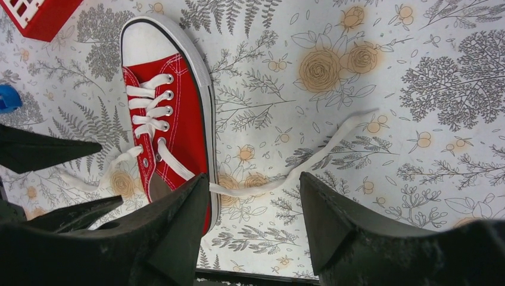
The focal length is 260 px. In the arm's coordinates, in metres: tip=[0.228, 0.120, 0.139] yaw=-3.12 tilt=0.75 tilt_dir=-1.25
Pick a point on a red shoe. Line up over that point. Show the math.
Red shoe: pixel (165, 74)
Going straight down, the gripper lands at: (288, 143)
Error right in the picture ≈ -0.115 m
Error up in the picture ≈ 0.073 m
Picture right, in the arm's axes = (cos(yaw), sin(yaw)) = (cos(-3.12), sin(-3.12)) = (-1.000, -0.022)
Picture up, in the arm's axes = (-sin(yaw), cos(yaw)) = (0.022, -1.000)
Move = error right × picture right + error up × picture up = -0.115 × (-1.000, -0.022) + 0.073 × (0.022, -1.000) = (0.117, -0.070) m
New position = tip + move = (0.228, 0.120) + (0.117, -0.070) = (0.345, 0.050) m
Length of the move = √(0.117² + (-0.070)²) = 0.136 m
Lined up before the move (within 0.02 m)? 0.136 ≥ 0.02, so no
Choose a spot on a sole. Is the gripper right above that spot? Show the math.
Sole: pixel (167, 26)
Going straight down, the gripper lands at: (288, 143)
Error right in the picture ≈ -0.115 m
Error up in the picture ≈ 0.119 m
Picture right, in the arm's axes = (cos(yaw), sin(yaw)) = (cos(-3.12), sin(-3.12)) = (-1.000, -0.022)
Picture up, in the arm's axes = (-sin(yaw), cos(yaw)) = (0.022, -1.000)
Move = error right × picture right + error up × picture up = -0.115 × (-1.000, -0.022) + 0.119 × (0.022, -1.000) = (0.118, -0.116) m
New position = tip + move = (0.228, 0.120) + (0.118, -0.116) = (0.346, 0.004) m
Length of the move = √(0.118² + (-0.116)²) = 0.165 m
Lined up (within 0.02 m)? 0.165 ≥ 0.02, so no
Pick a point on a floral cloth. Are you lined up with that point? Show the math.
Floral cloth: pixel (314, 61)
Going straight down, the gripper lands at: (288, 143)
Error right in the picture ≈ 0.025 m
Error up in the picture ≈ 0.084 m
Picture right, in the arm's axes = (cos(yaw), sin(yaw)) = (cos(-3.12), sin(-3.12)) = (-1.000, -0.022)
Picture up, in the arm's axes = (-sin(yaw), cos(yaw)) = (0.022, -1.000)
Move = error right × picture right + error up × picture up = 0.025 × (-1.000, -0.022) + 0.084 × (0.022, -1.000) = (-0.023, -0.085) m
New position = tip + move = (0.228, 0.120) + (-0.023, -0.085) = (0.205, 0.035) m
Length of the move = √((-0.023)² + (-0.085)²) = 0.088 m
Lined up (within 0.02 m)? 0.088 ≥ 0.02, so no
